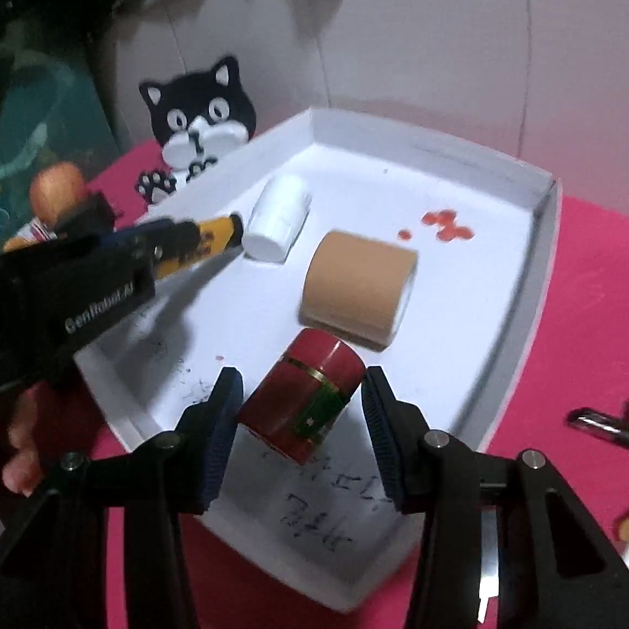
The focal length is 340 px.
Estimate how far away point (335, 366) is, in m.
0.11
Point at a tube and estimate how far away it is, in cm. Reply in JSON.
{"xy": [216, 234], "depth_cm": 20.2}
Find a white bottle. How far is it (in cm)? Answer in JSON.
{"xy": [279, 218], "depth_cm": 21.7}
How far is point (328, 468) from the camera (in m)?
0.14
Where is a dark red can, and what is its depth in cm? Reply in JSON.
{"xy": [305, 404], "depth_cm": 9.8}
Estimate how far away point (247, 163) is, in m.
0.29
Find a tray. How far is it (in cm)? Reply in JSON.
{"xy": [543, 256], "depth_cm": 16.7}
